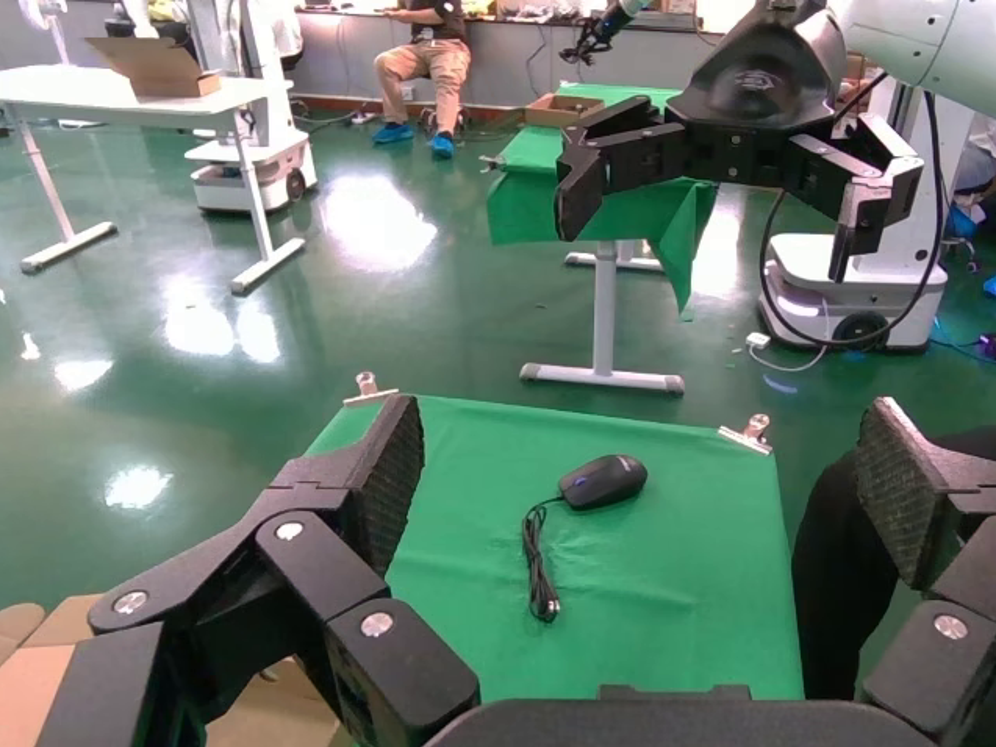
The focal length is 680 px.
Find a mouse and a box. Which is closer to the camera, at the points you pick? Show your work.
Mouse: at (609, 480), depth ≈ 77.7 cm
Box: at (157, 66), depth ≈ 257.7 cm
Compare the depths: 77.7 < 257.7
Answer: mouse
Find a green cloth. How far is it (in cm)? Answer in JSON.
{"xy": [668, 563], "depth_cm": 71.8}
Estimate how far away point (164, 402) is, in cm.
218.5
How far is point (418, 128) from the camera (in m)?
5.067
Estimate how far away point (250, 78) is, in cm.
310.5
